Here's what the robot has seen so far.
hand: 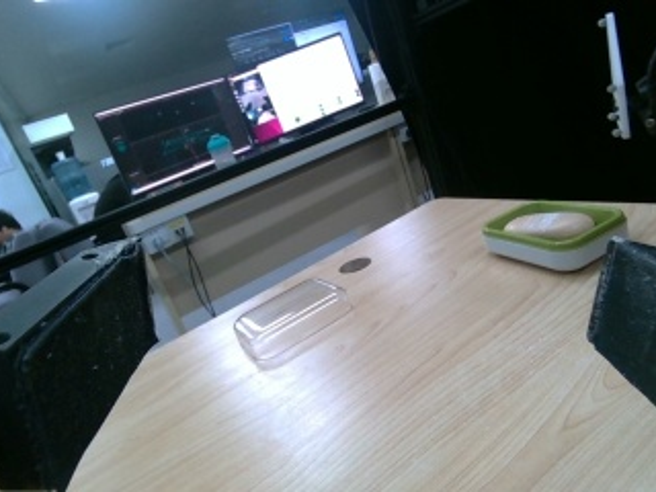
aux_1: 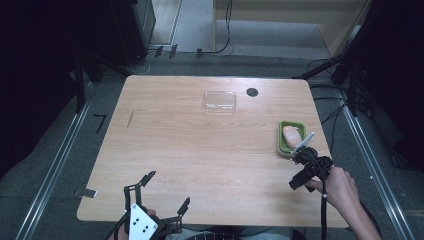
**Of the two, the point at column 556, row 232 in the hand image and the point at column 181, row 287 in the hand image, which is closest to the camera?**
the point at column 556, row 232 in the hand image

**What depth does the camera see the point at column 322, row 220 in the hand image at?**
174 cm

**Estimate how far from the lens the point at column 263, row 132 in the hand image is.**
194 cm

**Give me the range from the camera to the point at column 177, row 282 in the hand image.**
157 cm

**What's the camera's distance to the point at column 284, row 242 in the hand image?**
170 cm

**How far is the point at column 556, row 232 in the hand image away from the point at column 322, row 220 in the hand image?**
131 cm

